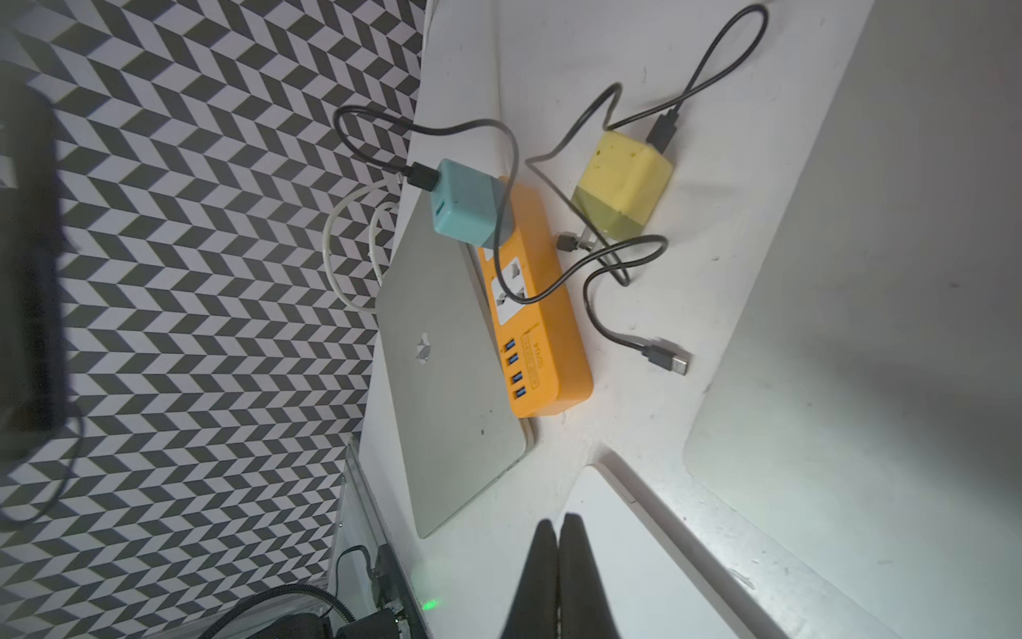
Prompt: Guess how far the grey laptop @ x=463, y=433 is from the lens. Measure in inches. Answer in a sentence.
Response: From the viewpoint of this photo, the grey laptop @ x=463, y=433 is 11.8 inches away.

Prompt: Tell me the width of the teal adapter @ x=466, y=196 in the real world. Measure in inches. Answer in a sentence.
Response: To fit around the teal adapter @ x=466, y=196, the fingers should spread 2.2 inches.

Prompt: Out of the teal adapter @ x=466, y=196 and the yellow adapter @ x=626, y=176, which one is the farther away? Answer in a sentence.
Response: Measured from the camera, the farther of the teal adapter @ x=466, y=196 and the yellow adapter @ x=626, y=176 is the teal adapter.

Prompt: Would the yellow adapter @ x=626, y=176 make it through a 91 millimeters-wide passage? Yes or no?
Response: yes

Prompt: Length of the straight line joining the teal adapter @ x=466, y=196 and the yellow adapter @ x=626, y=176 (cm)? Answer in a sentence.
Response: As the crow flies, the teal adapter @ x=466, y=196 to the yellow adapter @ x=626, y=176 is 9.6 centimeters.

